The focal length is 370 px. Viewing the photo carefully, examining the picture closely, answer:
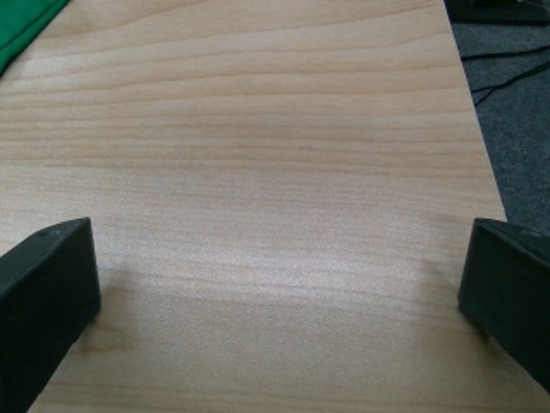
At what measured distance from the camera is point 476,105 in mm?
1029

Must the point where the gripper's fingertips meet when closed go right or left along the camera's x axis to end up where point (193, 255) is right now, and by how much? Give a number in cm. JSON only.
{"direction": "left", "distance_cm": 2.4}

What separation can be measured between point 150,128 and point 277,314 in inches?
2.94

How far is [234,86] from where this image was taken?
13.4 centimetres

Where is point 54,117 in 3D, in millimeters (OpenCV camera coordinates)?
(-77, -31, 124)

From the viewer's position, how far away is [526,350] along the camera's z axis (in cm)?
7.5

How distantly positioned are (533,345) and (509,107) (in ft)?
3.77

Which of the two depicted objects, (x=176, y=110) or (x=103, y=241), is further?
(x=176, y=110)

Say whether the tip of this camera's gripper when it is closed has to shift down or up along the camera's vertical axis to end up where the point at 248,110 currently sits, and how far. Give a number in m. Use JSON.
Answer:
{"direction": "up", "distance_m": 0.042}

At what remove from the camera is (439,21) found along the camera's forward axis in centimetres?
15.6

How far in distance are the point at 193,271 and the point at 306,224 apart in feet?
0.12

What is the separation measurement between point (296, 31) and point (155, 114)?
2.53 inches

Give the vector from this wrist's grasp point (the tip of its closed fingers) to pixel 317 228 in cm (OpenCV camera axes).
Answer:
(1.2, -0.2, 0.1)

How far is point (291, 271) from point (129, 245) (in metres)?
0.05

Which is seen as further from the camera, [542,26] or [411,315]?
[542,26]

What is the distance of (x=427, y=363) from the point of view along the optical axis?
0.325 feet

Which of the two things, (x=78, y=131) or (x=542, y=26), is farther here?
(x=542, y=26)

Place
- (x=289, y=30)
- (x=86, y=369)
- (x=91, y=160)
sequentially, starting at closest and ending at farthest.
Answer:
(x=86, y=369) → (x=91, y=160) → (x=289, y=30)

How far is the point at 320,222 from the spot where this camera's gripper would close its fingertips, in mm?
14

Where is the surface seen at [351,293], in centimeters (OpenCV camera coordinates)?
(2.1, 2.4, 10.5)

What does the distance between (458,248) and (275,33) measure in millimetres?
101

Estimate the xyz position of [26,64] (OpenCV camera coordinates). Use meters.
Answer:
(-0.092, -0.052, 0.130)

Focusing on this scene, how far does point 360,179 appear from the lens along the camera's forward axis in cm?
12.1

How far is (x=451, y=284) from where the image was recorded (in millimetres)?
109

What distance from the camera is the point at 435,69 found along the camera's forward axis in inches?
5.62

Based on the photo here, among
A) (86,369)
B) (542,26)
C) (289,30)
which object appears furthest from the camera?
(542,26)

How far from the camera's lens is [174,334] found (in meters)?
0.10
